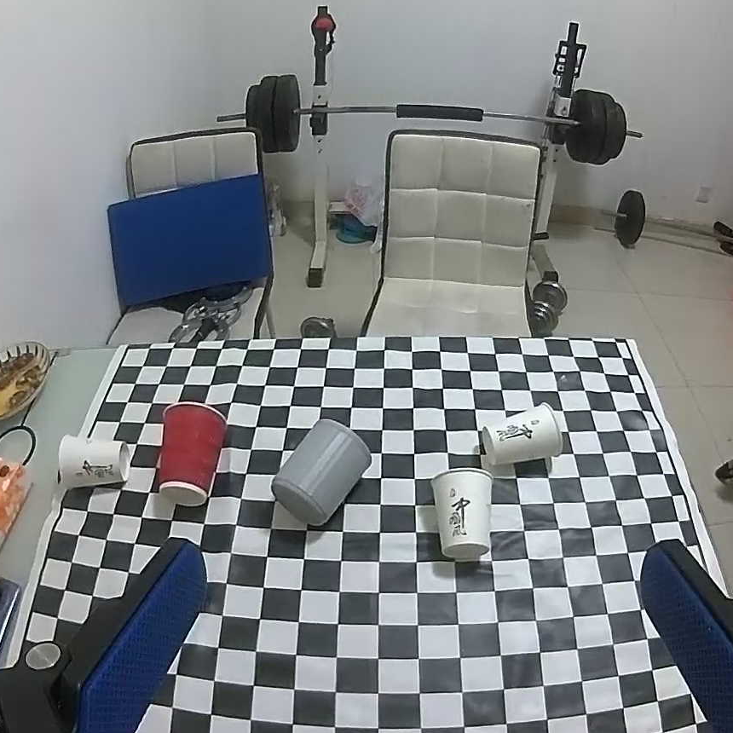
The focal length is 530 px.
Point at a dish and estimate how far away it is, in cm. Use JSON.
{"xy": [11, 381], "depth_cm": 72.3}
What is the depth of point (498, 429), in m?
0.664
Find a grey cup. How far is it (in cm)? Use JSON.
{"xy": [320, 474], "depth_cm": 58.3}
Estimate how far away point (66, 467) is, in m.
0.576
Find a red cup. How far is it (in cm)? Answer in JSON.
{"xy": [192, 427], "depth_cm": 61.5}
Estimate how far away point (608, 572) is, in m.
0.591
